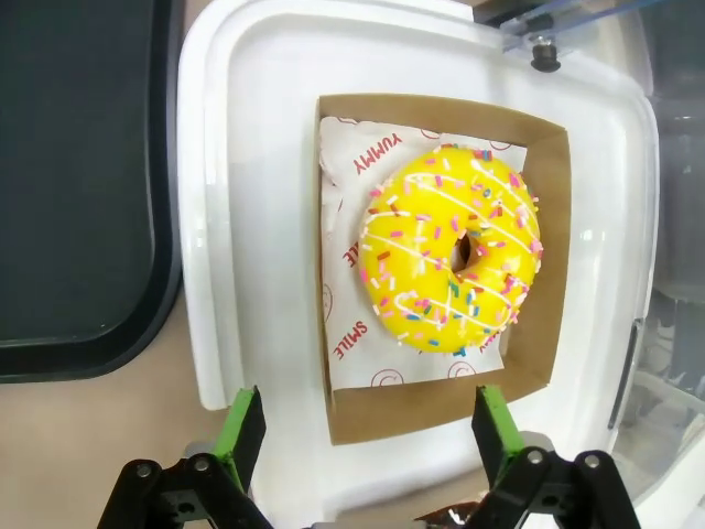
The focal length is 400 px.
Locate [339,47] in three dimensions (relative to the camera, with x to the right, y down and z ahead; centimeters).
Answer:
(-0.6, -9.9, 15.5)

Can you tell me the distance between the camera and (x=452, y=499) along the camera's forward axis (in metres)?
0.208

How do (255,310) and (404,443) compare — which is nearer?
(255,310)

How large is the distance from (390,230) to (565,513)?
115 mm

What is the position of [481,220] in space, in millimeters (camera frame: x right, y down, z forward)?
(54, -22, 160)

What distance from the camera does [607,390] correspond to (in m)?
0.266

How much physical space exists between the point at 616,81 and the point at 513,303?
176 millimetres

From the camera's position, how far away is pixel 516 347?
0.680 feet

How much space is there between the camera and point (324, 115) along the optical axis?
0.509ft

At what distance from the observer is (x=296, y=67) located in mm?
150

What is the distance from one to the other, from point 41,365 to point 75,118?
0.113 m

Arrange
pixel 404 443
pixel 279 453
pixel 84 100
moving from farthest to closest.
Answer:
pixel 404 443 → pixel 279 453 → pixel 84 100

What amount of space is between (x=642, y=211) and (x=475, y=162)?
0.587 feet

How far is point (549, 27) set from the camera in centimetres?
13.3

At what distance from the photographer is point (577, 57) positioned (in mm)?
186

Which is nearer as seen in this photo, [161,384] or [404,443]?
[161,384]

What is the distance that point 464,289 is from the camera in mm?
166

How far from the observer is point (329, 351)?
7.16 inches

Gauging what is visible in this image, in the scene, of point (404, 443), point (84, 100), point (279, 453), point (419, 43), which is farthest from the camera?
point (404, 443)

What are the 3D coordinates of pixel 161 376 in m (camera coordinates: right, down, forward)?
(-0.091, 0.049, 0.169)

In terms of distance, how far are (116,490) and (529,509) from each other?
0.326ft

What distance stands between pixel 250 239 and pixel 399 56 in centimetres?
11.0

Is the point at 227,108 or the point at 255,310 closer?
the point at 227,108
